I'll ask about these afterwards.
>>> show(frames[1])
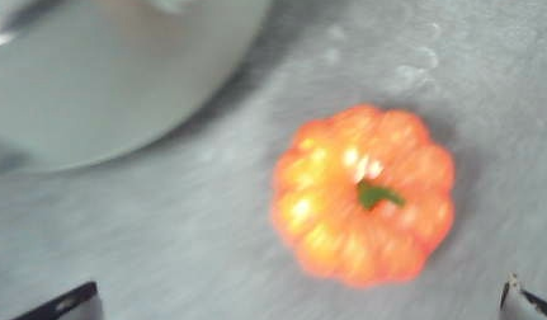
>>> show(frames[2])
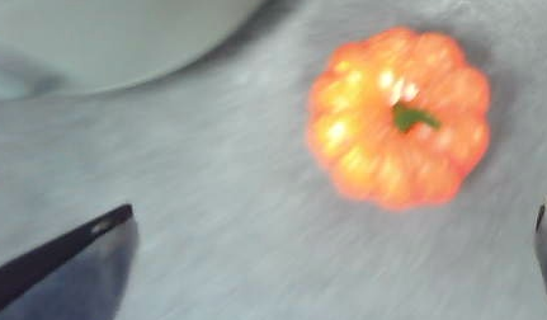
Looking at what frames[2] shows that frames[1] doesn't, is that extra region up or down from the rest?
down
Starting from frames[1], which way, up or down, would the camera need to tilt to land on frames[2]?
down
